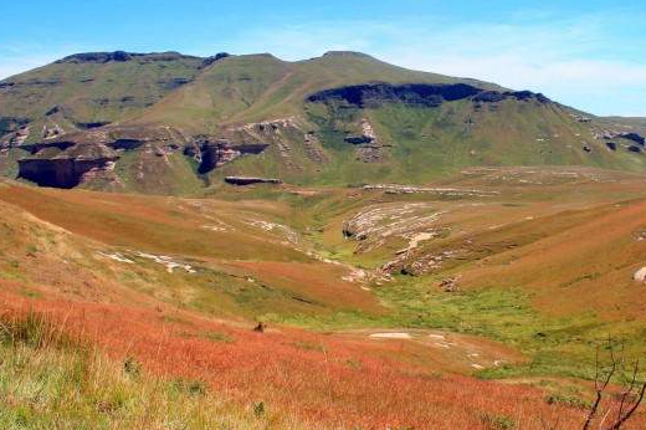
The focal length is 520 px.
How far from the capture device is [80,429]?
4789 mm

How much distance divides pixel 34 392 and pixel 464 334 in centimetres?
4068

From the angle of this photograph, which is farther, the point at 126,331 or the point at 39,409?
the point at 126,331

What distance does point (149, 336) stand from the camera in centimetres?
1520

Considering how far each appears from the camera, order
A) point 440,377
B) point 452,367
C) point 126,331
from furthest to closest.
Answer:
1. point 452,367
2. point 440,377
3. point 126,331

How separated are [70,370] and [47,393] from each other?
2.88 feet

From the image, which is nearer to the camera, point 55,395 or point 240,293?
point 55,395

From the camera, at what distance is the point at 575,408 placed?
1643cm

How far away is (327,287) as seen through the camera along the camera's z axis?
57544mm

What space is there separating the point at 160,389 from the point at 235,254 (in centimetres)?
6509

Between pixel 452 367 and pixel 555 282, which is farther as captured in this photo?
pixel 555 282

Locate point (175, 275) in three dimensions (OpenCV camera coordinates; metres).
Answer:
(-12.41, 5.23, 45.64)

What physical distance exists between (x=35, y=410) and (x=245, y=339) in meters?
16.7

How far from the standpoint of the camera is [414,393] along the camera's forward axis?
1362 cm

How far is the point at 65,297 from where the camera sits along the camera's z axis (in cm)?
2536

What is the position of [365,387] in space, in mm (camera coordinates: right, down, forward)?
(1133, 4417, 13064)

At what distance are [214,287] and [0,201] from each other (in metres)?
17.4

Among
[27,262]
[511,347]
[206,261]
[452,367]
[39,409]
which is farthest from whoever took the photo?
[206,261]

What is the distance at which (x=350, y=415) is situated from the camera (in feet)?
28.4

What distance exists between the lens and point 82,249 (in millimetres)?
41482

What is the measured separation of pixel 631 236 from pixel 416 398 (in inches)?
2225

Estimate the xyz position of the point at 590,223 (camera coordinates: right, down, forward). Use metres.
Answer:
(41.30, 1.29, 75.47)

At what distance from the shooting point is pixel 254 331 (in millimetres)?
27172
